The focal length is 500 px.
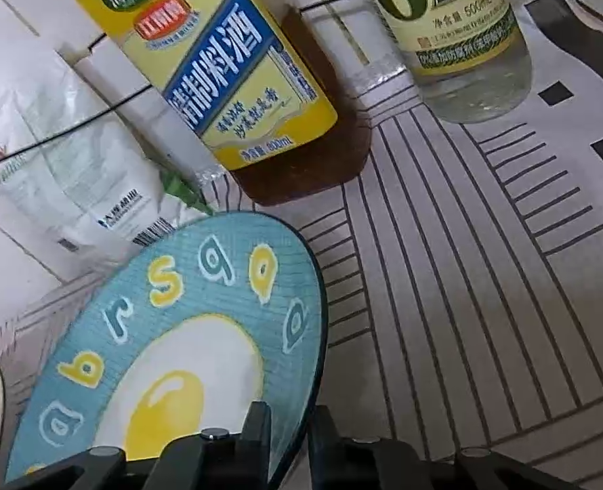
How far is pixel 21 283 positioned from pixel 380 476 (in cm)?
40.8

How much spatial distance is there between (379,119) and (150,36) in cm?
13.6

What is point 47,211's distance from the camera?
285mm

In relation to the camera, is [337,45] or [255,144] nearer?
[255,144]

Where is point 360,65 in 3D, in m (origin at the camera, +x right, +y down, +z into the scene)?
(0.037, -0.112, 0.302)

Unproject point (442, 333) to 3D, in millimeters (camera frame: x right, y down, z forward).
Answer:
(50, 31, 172)

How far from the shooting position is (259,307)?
0.204 metres

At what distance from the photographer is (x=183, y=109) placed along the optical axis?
0.793ft

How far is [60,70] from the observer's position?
257 millimetres

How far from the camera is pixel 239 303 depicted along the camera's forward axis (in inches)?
8.44

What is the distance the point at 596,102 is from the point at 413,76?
0.299 feet

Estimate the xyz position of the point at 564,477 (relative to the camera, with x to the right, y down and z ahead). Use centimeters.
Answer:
(7.5, 6.3, 11.7)

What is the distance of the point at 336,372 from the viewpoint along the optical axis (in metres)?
0.186

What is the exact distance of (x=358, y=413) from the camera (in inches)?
6.67

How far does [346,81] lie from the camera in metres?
0.307

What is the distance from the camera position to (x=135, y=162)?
0.286 metres

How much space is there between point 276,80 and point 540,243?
0.432 feet

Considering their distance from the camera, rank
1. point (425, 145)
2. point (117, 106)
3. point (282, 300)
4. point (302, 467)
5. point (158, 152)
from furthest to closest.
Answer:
point (158, 152) > point (117, 106) > point (425, 145) > point (282, 300) > point (302, 467)

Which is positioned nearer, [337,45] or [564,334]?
[564,334]

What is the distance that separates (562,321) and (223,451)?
0.116 metres

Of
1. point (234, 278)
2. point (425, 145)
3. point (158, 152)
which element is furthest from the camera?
point (158, 152)

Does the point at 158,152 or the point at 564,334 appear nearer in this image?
the point at 564,334

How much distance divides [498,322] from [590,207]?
0.059 meters
